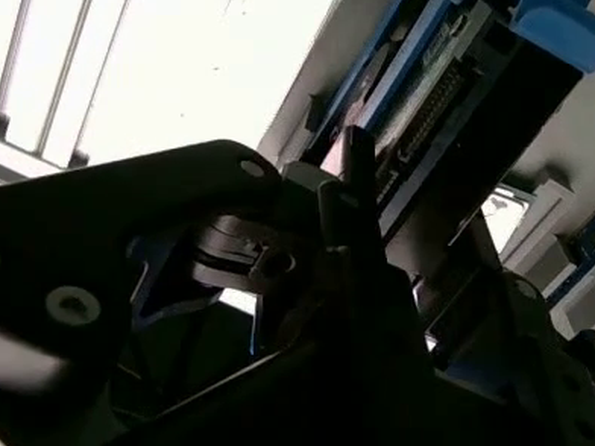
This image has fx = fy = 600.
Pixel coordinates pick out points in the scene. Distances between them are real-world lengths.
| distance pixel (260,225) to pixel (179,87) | 0.187 m |
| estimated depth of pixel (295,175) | 0.131 m |
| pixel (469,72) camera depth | 0.112 m |
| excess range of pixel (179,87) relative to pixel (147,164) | 0.179 m |
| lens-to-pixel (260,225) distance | 0.113 m |
